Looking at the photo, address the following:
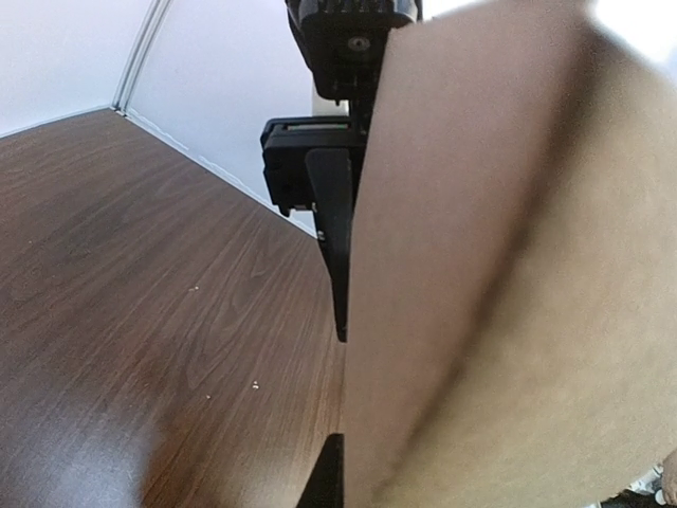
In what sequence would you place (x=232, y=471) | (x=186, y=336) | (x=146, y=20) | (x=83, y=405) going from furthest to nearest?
1. (x=146, y=20)
2. (x=186, y=336)
3. (x=232, y=471)
4. (x=83, y=405)

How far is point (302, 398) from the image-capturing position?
360 millimetres

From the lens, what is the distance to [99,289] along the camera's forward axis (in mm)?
283

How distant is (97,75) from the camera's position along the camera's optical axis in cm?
42.8

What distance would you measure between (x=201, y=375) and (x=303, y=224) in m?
0.37

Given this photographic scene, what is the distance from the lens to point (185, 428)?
0.26m

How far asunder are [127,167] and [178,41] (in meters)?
0.26

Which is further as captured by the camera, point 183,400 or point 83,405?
point 183,400

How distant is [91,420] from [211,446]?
0.344ft

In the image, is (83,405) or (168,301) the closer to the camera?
(83,405)

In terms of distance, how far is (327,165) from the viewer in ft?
0.47

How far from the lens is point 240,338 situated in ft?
1.20

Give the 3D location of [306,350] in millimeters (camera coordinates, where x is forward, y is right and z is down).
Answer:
(414, -78, 107)

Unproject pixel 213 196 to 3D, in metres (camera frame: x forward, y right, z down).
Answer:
(0.503, -0.241, -0.099)

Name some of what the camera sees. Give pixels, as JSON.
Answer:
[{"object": "card", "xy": [508, 297]}]

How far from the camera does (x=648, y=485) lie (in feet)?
1.75

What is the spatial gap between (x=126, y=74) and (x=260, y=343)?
1.832 ft

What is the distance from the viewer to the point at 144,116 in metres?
0.54
